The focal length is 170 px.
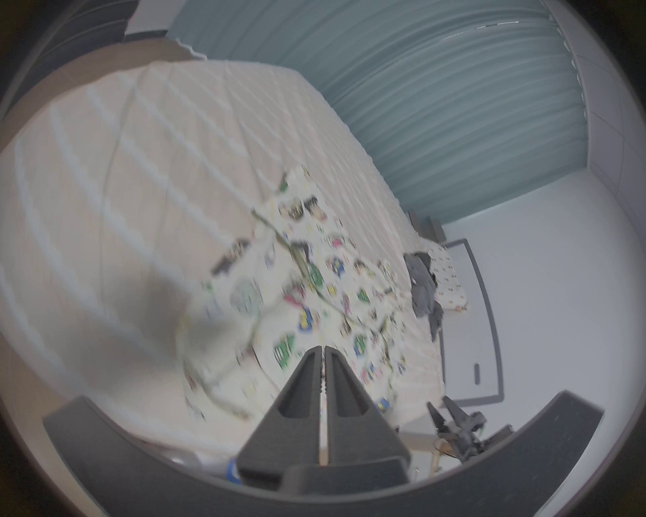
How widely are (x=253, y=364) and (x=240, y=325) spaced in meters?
0.05

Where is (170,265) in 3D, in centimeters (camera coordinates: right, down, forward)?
(-16.1, 0.7, 15.0)

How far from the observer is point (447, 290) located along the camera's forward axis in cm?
119.0

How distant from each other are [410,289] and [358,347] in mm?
575

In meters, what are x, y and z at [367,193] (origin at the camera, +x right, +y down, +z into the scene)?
(0.203, -0.288, 0.740)

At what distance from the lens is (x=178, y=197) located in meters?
0.17

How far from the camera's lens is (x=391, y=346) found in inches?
17.35

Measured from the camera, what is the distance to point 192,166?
0.20m

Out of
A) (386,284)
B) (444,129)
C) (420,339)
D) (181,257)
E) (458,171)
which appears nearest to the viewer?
(181,257)

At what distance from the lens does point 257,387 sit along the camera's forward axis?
174 millimetres

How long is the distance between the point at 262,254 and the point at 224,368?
148mm

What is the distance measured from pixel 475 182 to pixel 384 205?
49.97 inches

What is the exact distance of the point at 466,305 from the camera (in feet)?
3.71

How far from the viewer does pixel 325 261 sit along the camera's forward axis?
0.35m

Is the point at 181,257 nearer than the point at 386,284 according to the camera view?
Yes

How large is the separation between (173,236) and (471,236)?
85.47 inches

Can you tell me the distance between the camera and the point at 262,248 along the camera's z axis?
0.774ft

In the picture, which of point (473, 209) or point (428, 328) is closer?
point (428, 328)

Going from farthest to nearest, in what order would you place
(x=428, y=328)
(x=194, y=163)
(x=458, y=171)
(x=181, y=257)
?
(x=458, y=171) > (x=428, y=328) > (x=194, y=163) > (x=181, y=257)

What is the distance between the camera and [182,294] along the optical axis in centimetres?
15.2

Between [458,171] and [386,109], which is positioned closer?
[386,109]

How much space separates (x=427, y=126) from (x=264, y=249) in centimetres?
156.7

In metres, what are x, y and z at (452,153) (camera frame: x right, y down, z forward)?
(1.114, -0.895, 1.128)
